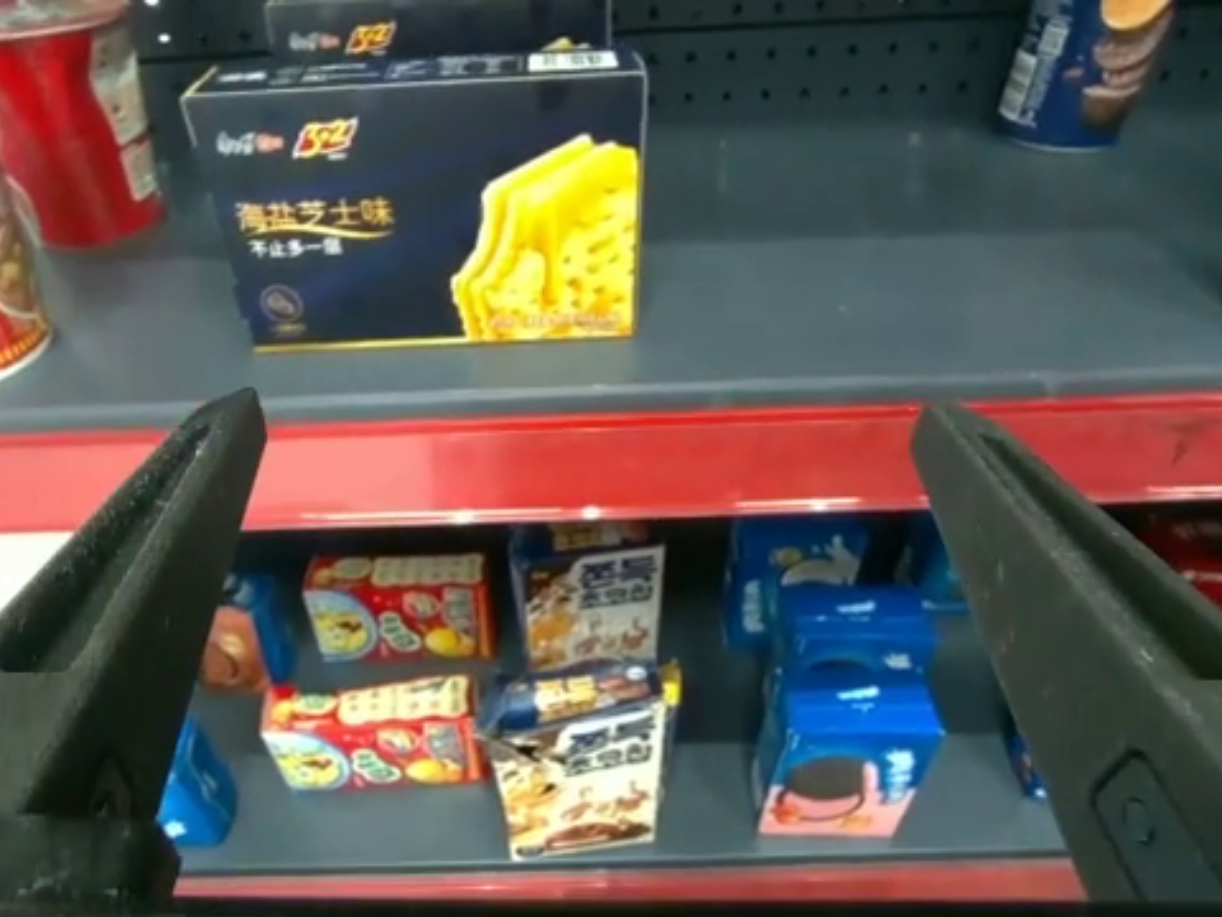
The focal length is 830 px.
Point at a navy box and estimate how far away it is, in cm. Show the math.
Pixel: (439, 197)
Edge pixels: (215, 213), (639, 190)
Size in the image = sqrt((639 - 215)^2 + (213 - 190)^2) = 425 px
Physical size: about 16.7 cm
Depth = focal length * physical size / size in the image = 830 * 16.7 / 425 = 32.6 cm
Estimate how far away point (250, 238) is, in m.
0.333
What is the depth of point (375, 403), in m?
0.331
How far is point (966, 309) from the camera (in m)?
0.353
